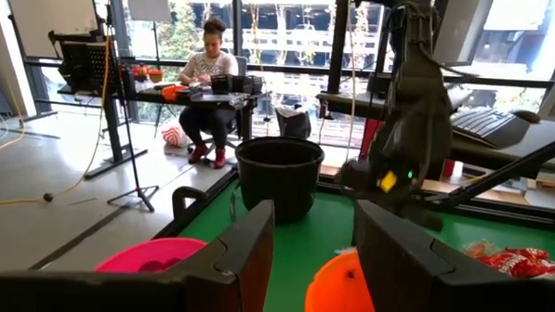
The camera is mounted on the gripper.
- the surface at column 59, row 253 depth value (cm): 171.4
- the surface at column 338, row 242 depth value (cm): 54.0
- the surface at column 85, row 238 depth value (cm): 185.5
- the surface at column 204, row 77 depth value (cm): 249.3
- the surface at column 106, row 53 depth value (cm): 201.8
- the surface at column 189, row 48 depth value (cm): 340.7
